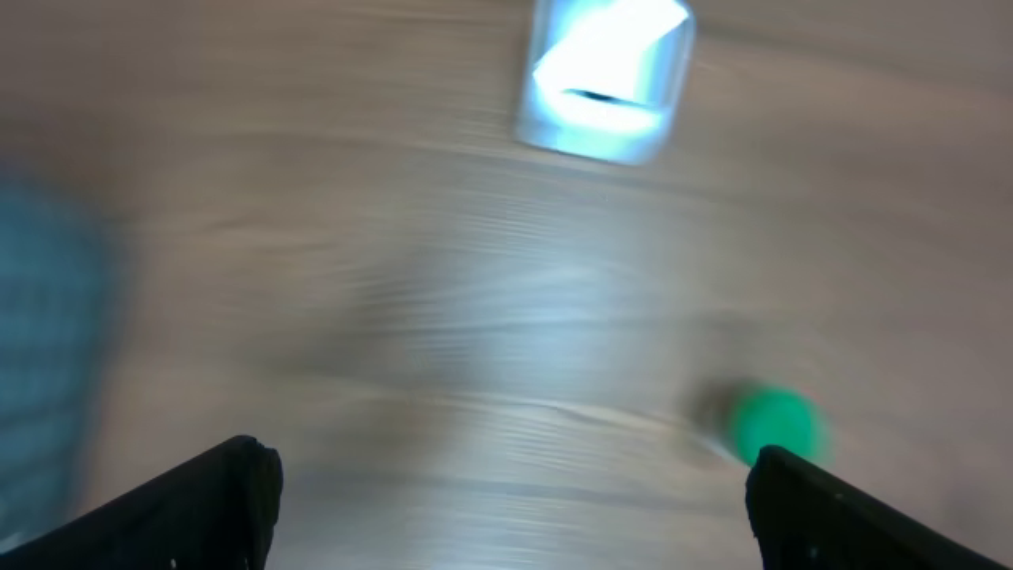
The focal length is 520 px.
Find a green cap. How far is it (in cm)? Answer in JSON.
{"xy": [776, 418], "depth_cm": 38.5}
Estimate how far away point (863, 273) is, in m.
0.50
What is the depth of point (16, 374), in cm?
30.5
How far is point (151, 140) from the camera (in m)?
0.44
